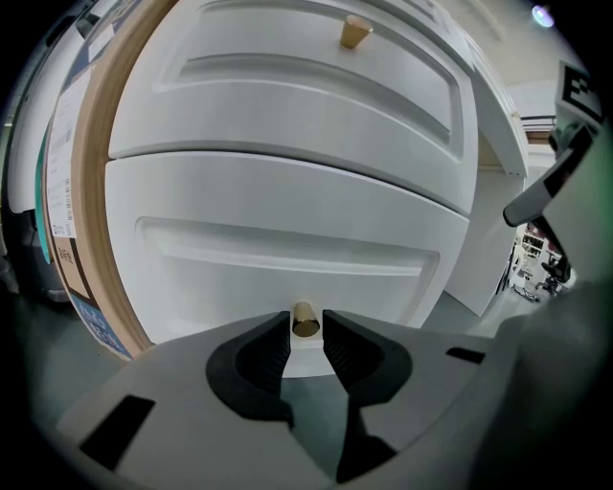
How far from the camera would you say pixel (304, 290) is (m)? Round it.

0.12 meters.

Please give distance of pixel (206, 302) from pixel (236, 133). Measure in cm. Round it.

~13 centimeters

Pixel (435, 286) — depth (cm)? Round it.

The camera is 14 centimeters from pixel (435, 286).

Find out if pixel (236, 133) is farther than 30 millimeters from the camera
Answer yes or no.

Yes

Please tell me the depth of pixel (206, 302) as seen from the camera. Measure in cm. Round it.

The depth is 10 centimeters.

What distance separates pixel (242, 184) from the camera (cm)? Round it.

Close to 8 centimeters.

